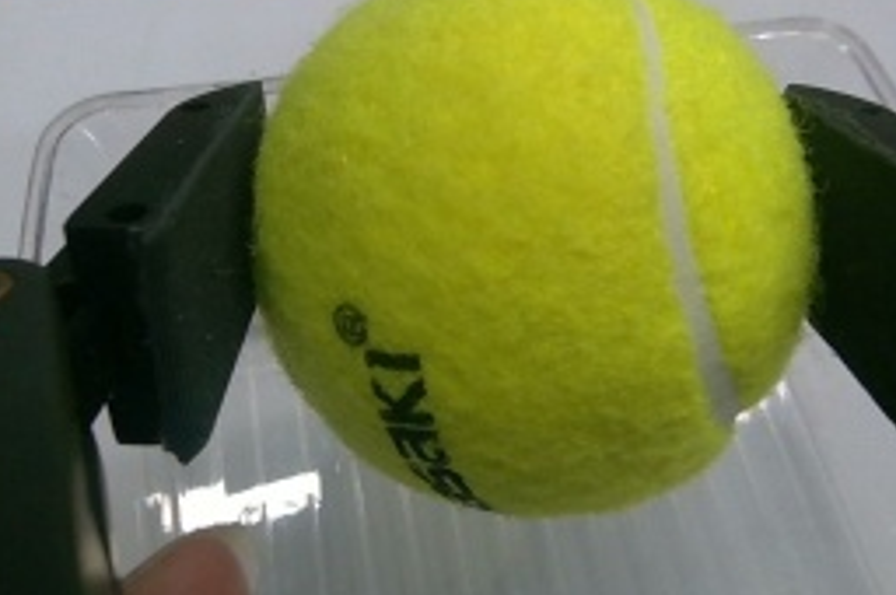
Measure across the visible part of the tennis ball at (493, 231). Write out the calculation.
Physical span ≈ 6.5 cm
Edges: (257, 231), (810, 231)
Apparent span = 810 - 257 = 553 px
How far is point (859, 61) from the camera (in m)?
0.256
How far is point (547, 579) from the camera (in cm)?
16.6
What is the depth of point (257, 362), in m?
0.185
